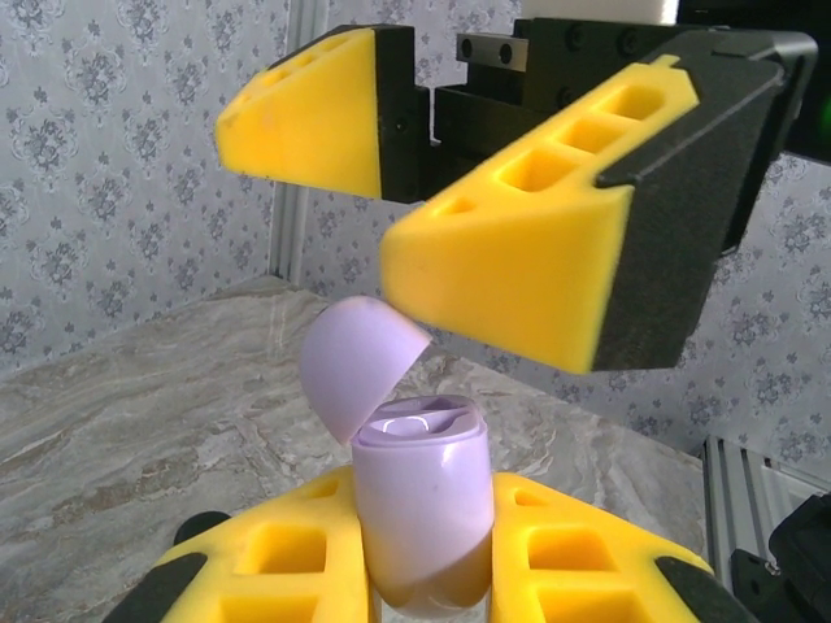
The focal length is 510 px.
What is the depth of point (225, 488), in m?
0.462
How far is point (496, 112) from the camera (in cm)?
16.5
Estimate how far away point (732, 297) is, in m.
0.637
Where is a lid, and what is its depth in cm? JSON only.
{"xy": [361, 347], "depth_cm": 7.5}
